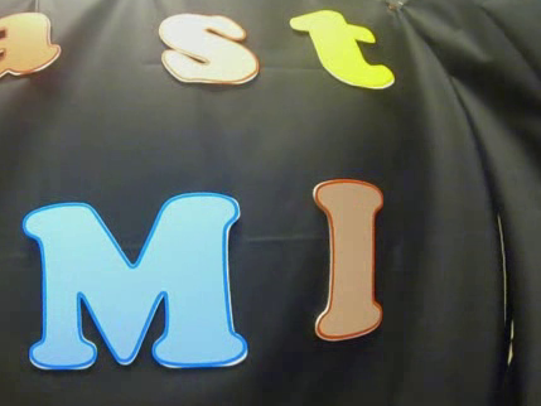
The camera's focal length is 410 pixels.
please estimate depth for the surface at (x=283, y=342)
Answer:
609 millimeters from the camera.
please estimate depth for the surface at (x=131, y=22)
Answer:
778 millimeters from the camera.
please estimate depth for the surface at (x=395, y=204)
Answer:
760 millimeters from the camera.
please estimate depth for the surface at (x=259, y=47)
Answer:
820 millimeters from the camera.
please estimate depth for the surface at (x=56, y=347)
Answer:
495 millimeters from the camera.
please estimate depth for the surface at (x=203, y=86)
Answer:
739 millimeters from the camera.
